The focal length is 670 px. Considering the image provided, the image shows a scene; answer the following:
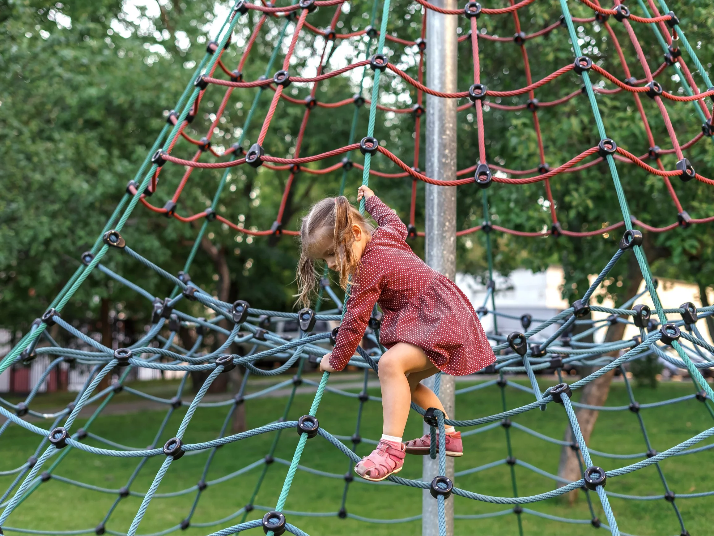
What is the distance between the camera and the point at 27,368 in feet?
45.6

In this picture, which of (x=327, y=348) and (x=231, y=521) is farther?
(x=327, y=348)

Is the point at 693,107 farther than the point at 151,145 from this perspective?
No

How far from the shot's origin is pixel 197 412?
34.7ft

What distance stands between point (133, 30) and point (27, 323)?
476 centimetres

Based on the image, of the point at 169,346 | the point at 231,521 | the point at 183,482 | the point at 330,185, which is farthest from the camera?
the point at 330,185

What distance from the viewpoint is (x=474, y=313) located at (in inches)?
92.8

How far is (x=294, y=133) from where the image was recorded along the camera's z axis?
31.6 feet

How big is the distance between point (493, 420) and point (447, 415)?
2.31 feet

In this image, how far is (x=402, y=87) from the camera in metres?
6.04

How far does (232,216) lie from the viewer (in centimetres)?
934

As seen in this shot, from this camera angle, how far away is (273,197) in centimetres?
1468

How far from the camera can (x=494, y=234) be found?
22.2 feet

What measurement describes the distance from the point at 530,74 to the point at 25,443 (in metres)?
7.36

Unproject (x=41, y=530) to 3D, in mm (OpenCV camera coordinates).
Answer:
(-2301, 1914, 4926)

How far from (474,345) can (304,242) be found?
26.1 inches

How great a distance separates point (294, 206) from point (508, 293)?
1361 cm

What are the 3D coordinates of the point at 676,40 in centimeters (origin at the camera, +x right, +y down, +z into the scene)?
(184, -131, 388)

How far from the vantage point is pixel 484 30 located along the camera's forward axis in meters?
5.06

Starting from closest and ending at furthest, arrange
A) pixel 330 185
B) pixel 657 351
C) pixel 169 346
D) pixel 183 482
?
1. pixel 657 351
2. pixel 169 346
3. pixel 183 482
4. pixel 330 185

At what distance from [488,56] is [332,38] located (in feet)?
6.59

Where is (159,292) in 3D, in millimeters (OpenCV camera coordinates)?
(-2960, 365, 10086)

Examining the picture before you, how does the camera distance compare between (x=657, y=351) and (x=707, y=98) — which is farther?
(x=707, y=98)
